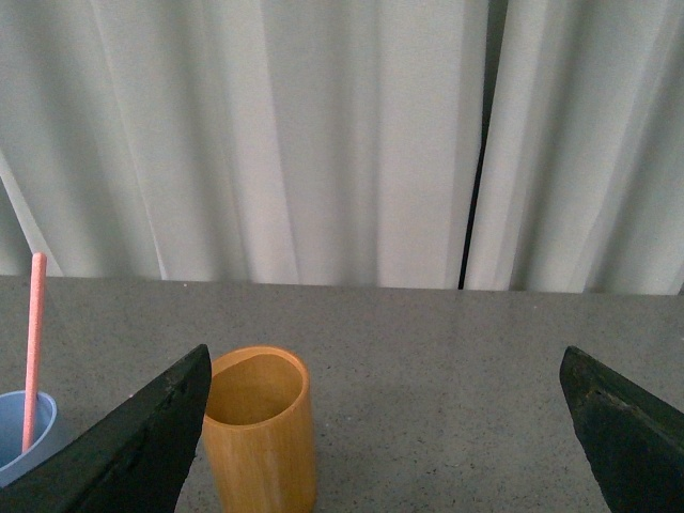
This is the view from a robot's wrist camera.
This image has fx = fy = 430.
**Compute the distance along the gripper's forward axis from the finger tips to the holder at 259,433.
A) 0.260 metres B) 0.429 metres C) 0.095 metres D) 0.157 metres**
C) 0.095 metres

**Should the hand be moved left or right to match up with the chopstick at 34,342?
A) right B) left**
B) left

**If you want to line up with the holder at 259,433, is it a left or a right move?
A) left B) right**
A) left

**left or right of the jaws: the cup at 49,430
A) left B) right**
A) left

**Vertical offset of the cup at 49,430 w.r.t. gripper axis, gripper frame.
A) up: 0.182 metres B) down: 0.182 metres**
B) down: 0.182 metres

